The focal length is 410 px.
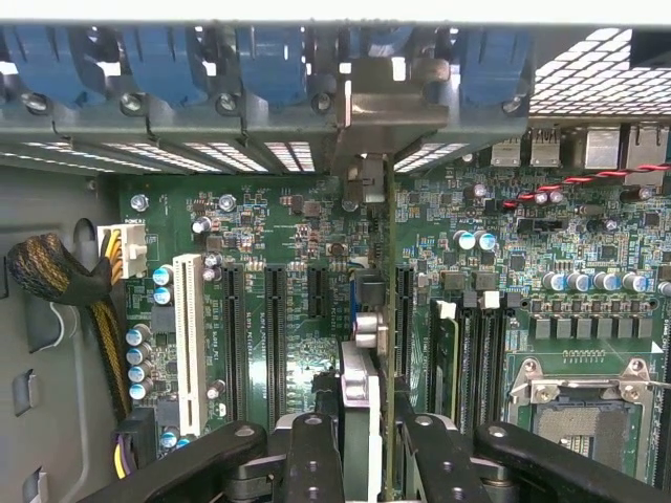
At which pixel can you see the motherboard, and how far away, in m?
(587, 241), 0.203 m

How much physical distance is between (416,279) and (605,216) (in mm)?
98

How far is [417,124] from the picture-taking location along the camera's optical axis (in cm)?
8.8

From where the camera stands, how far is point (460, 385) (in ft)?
0.68

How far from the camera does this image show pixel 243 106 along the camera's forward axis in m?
0.09

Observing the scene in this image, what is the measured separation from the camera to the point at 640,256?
0.20 m

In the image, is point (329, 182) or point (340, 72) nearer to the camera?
point (340, 72)

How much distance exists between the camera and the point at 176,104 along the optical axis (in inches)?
3.24

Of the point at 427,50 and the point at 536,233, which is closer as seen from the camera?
the point at 427,50

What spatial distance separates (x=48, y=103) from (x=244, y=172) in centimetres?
10.7

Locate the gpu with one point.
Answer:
(362, 402)

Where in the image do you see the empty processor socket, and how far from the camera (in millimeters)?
[582, 402], 210 millimeters

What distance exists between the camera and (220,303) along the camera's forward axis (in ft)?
0.66

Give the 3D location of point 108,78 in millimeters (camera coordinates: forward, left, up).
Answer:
(84, 46, 37)

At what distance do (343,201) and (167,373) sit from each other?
12.2 centimetres

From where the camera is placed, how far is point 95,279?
0.490ft

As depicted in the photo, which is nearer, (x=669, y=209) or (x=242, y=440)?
(x=242, y=440)

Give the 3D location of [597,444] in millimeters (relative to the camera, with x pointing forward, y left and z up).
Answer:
(213, -137, -98)

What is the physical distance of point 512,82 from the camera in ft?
0.26

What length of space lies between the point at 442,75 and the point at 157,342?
17.9 cm

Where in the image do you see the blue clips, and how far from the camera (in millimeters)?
[274,63], 74 millimeters
